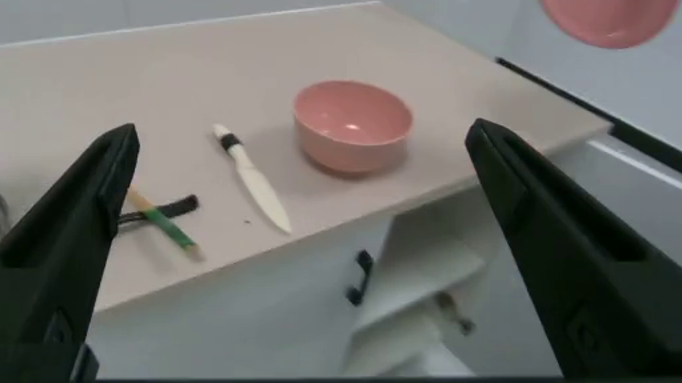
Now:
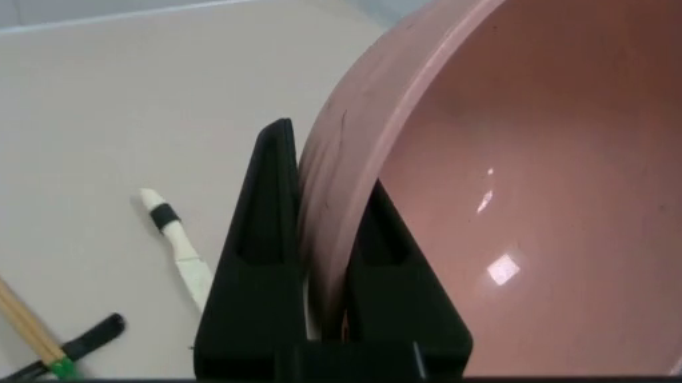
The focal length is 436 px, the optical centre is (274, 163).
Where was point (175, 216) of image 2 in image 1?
[238, 142]
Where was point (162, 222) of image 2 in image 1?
[227, 145]
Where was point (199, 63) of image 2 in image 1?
[265, 50]
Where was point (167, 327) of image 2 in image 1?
[229, 207]
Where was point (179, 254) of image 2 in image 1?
[240, 165]
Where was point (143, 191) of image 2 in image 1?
[215, 126]
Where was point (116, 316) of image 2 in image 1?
[193, 197]
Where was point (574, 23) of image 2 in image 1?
out of view
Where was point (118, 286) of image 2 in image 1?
[194, 181]
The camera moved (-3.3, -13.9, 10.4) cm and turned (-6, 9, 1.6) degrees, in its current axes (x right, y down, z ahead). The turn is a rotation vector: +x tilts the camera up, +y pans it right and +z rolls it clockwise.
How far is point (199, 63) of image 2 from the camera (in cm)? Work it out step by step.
Match in image 1: (265, 50)
Lens distortion: small
Corrected for the turn = (265, 50) rotated by (6, -9, -1.6) degrees = (190, -1)
Disparity in y = -1 - 63 = -64 px
Pixels from centre = -1 - 163 = -164 px
Depth = (focal length × move down - pixels from centre × move ahead) / disparity = (436 × (-13.9) - (-164) × 10.4) / (-64) = (-6060.4 - (-1705.6)) / (-64) = -4354.8 / (-64) = 68.0 cm
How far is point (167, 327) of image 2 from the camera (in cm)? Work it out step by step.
Match in image 1: (229, 207)
Lens distortion: small
Corrected for the turn = (229, 207) rotated by (6, -9, -1.6) degrees = (159, 164)
Disparity in y = 164 - 327 = -163 px
Pixels from centre = 164 - 163 = 1 px
Depth = (focal length × move down - pixels from centre × move ahead) / disparity = (436 × (-13.9) - 1 × 10.4) / (-163) = (-6060.4 - 10.4) / (-163) = -6070.8 / (-163) = 37.2 cm
